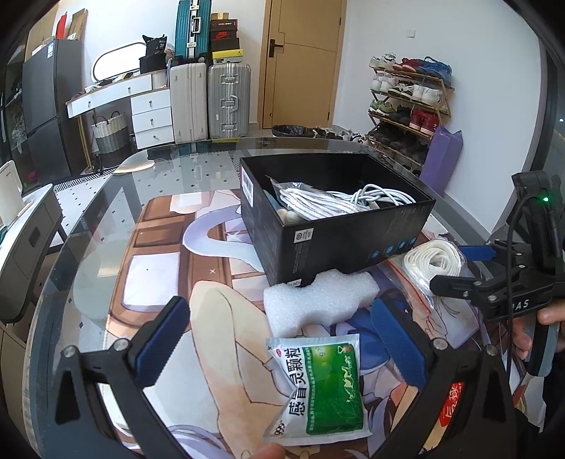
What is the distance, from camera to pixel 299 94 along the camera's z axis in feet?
6.805

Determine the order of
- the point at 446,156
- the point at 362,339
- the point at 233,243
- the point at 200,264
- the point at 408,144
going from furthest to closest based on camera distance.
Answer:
1. the point at 408,144
2. the point at 446,156
3. the point at 233,243
4. the point at 200,264
5. the point at 362,339

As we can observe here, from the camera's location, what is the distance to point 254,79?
5.935ft

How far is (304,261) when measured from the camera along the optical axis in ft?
0.512

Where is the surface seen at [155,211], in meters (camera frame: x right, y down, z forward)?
(-0.167, -0.031, 0.251)

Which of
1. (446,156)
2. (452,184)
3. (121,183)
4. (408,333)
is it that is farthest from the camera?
(452,184)

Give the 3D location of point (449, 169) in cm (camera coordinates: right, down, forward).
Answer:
(116.4, -45.3, 112.4)

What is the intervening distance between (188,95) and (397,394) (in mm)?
1907

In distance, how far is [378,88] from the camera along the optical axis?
128.6 cm

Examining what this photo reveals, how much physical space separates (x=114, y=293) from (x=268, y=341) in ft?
0.489

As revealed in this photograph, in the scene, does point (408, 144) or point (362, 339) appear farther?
point (408, 144)

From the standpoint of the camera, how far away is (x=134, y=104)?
3.936ft

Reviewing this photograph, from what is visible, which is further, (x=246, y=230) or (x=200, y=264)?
(x=246, y=230)

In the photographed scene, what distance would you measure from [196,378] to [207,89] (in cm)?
188.5

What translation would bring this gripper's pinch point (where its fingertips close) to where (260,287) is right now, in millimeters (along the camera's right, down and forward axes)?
(-18, 11, 51)

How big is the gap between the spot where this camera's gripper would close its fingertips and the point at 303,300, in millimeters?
28

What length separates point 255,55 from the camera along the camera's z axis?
1622 mm

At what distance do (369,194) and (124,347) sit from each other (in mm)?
240

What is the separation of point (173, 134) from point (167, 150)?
1395mm

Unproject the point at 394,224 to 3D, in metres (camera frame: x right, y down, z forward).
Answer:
(0.101, -0.010, 0.176)

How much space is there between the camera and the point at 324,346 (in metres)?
0.136

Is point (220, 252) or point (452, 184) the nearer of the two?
point (220, 252)

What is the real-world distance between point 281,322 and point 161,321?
0.269ft

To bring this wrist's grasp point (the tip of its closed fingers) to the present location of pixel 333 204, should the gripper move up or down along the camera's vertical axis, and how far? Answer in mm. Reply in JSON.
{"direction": "up", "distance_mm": 61}

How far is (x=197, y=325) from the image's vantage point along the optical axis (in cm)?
14.8

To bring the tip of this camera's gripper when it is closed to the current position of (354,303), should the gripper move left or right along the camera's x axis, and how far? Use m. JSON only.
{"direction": "right", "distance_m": 0.055}

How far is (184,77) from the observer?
48.15 inches
